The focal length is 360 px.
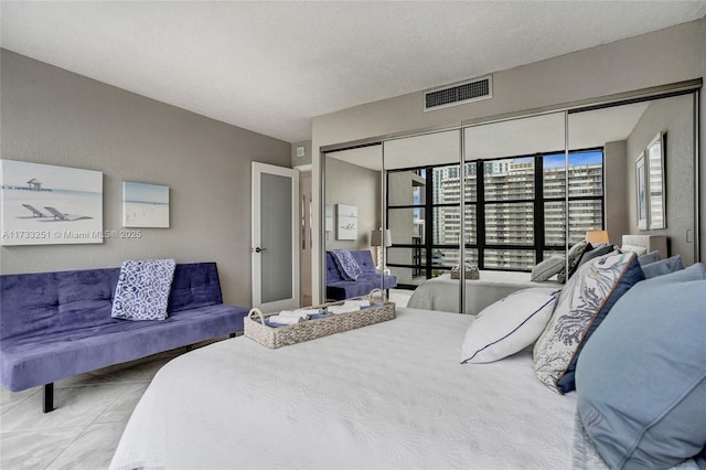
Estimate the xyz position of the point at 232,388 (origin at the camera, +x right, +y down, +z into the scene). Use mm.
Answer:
(-381, 485, 1130)

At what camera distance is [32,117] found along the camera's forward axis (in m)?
2.85

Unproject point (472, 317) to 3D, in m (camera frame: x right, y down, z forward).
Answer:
(0.72, 0.49, 2.15)

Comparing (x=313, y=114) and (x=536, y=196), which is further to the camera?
(x=313, y=114)

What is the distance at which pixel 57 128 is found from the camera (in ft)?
9.81

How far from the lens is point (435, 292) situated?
3377 mm

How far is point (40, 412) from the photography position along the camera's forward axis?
2.29m

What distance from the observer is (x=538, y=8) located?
2.24 m

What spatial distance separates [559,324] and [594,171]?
2.04 meters

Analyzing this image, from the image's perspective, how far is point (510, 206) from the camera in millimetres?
3096

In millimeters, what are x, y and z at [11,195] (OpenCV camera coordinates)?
(-2581, -296, 2711)

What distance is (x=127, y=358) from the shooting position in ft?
8.57

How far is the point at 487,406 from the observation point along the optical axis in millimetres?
1012

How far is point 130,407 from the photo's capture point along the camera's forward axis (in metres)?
2.35

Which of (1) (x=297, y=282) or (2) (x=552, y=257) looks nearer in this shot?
(2) (x=552, y=257)

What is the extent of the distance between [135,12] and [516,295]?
2.74 meters

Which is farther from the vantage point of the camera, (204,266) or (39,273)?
(204,266)

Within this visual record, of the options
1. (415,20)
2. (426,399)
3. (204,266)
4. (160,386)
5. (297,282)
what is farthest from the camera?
(297,282)

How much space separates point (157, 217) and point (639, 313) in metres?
3.87

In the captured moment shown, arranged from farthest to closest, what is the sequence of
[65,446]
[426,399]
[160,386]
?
[65,446] → [160,386] → [426,399]

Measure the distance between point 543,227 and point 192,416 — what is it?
2837mm

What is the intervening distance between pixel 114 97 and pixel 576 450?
13.6 feet

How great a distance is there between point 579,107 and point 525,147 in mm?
460
